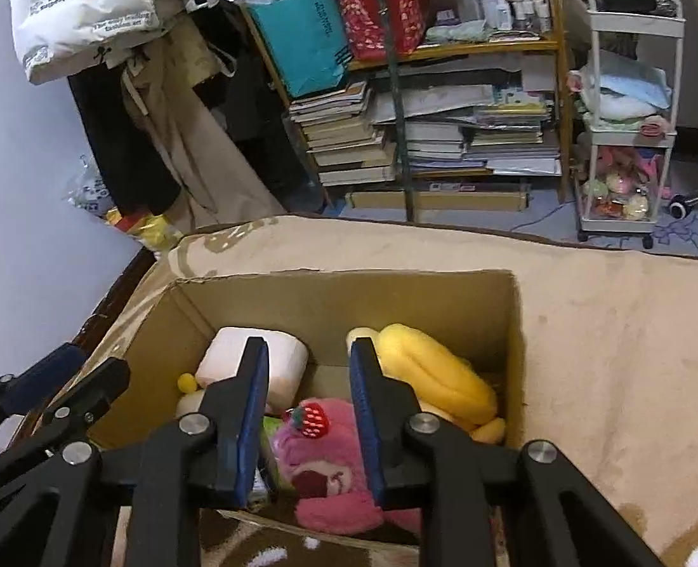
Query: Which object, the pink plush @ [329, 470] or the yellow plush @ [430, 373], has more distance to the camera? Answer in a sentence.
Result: Between the pink plush @ [329, 470] and the yellow plush @ [430, 373], the object deeper in the scene is the yellow plush.
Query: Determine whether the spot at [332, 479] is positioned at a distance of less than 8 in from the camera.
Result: yes
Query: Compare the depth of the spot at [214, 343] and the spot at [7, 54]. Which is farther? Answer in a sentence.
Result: Of the spot at [214, 343] and the spot at [7, 54], the one sitting further away is the spot at [7, 54].
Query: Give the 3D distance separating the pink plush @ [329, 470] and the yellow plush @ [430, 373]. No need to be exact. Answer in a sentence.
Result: Between the pink plush @ [329, 470] and the yellow plush @ [430, 373], the distance is 3 in.
